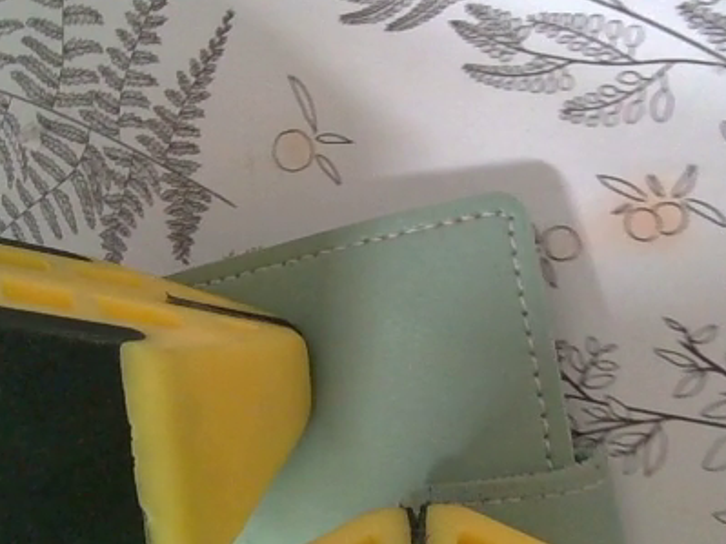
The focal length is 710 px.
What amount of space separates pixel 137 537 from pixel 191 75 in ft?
0.305

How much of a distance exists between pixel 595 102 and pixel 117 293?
0.249ft

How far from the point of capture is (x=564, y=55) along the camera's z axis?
0.111 metres

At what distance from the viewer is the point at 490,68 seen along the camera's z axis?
11.6 centimetres

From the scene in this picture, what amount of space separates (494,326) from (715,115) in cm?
4.5

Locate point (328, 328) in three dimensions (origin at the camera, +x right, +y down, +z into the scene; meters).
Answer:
(-0.005, 0.009, 0.114)

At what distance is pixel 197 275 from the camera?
13.2 centimetres

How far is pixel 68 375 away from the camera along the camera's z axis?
0.072m

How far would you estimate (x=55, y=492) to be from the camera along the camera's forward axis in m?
0.074

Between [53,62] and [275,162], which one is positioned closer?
[275,162]

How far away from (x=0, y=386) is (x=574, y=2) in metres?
0.095

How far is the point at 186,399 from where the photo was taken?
0.080m

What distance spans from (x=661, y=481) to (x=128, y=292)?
8.4 centimetres

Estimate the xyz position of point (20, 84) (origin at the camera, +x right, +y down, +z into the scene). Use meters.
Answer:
(-0.076, -0.042, 0.163)

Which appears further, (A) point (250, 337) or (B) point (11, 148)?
(B) point (11, 148)

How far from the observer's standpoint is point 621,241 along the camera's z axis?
108mm

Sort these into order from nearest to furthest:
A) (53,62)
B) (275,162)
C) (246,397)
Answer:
(246,397) < (275,162) < (53,62)

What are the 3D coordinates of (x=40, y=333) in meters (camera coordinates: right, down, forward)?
(-0.031, 0.006, 0.070)

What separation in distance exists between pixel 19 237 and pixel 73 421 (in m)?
0.105

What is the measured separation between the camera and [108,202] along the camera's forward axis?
152 mm

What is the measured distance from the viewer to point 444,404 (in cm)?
10.6

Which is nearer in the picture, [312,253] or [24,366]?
[24,366]

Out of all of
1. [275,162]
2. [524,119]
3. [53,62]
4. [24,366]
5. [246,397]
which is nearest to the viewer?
[24,366]
